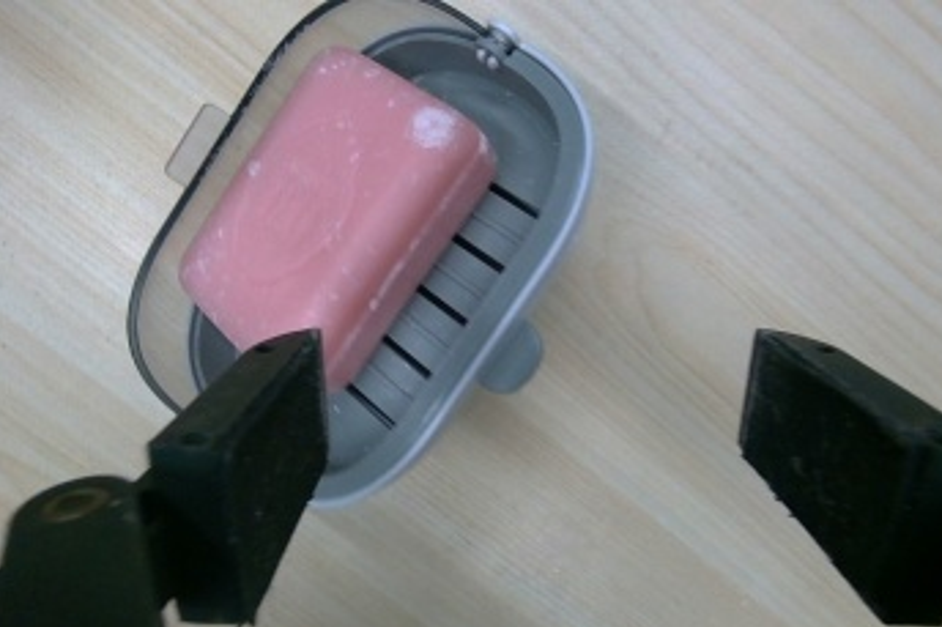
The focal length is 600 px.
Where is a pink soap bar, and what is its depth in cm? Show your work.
Position in the image: (362, 182)
Edges: (246, 162), (419, 278)
Size in the image = sqrt((419 - 246)^2 + (278 - 162)^2) = 208 px
Actual size: about 5.7 cm
Distance = focal length * actual size / size in the image = 600 * 5.7 / 208 = 16.4 cm
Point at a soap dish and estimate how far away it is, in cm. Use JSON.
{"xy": [461, 340], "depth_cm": 16.3}
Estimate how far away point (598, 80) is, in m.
0.193
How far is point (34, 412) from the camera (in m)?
0.202
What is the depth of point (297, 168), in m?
0.158
